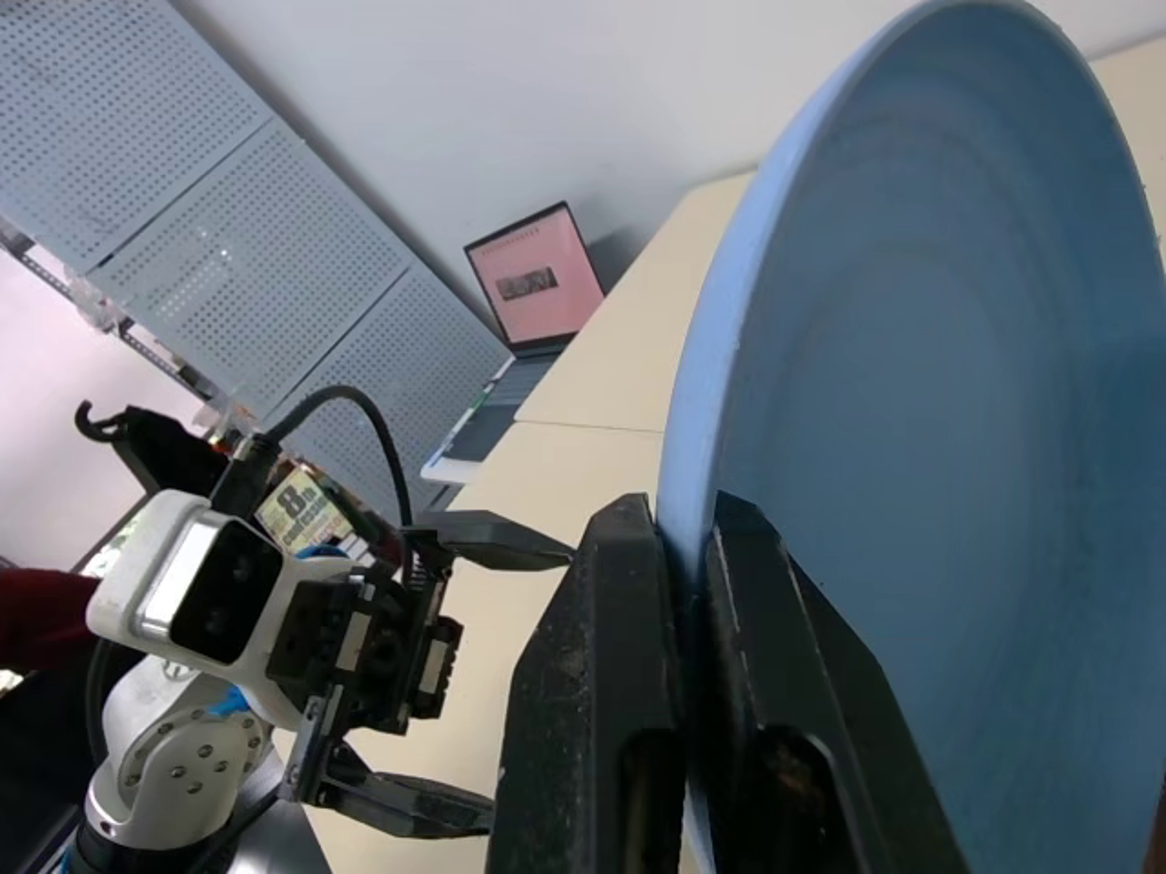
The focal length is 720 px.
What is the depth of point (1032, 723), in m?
0.165
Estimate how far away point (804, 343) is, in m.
0.127
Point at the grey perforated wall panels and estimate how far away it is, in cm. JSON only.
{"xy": [201, 221], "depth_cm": 111.8}
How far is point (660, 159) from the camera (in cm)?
86.6
